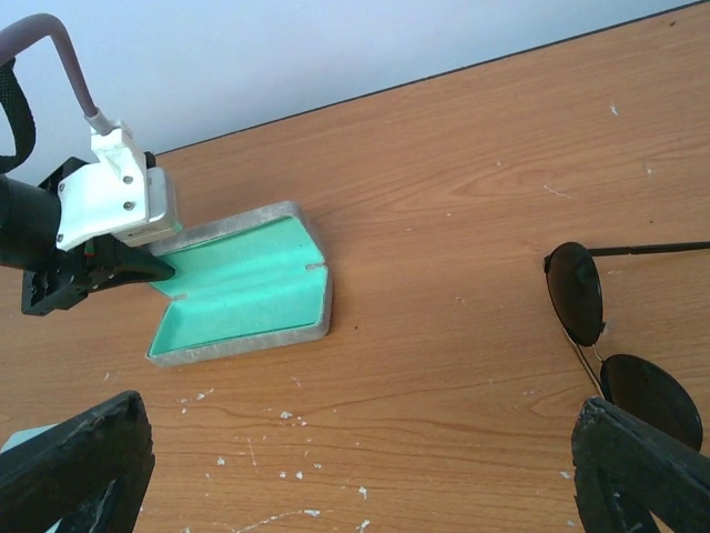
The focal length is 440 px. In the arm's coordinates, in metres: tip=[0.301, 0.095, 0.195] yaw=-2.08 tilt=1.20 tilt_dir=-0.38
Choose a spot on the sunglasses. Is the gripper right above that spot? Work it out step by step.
Sunglasses: at (590, 334)
Spot straight below the gripper: below the picture
Offset right in the picture ≈ 0.088 m
Offset up in the picture ≈ 0.095 m
Picture right, in the arm's axes = (cos(yaw), sin(yaw)) = (cos(-2.08), sin(-2.08)) = (-0.487, -0.873)
Picture up, in the arm's axes = (-sin(yaw), cos(yaw)) = (0.873, -0.487)
Move = offset right × picture right + offset up × picture up = 0.088 × (-0.487, -0.873) + 0.095 × (0.873, -0.487) = (0.040, -0.123) m
Goal = tip + move = (0.301, 0.095) + (0.040, -0.123) = (0.341, -0.028) m
Length of the move = √(0.040² + (-0.123)²) = 0.129 m
Lined up (within 0.02 m)? 0.129 ≥ 0.02, so no
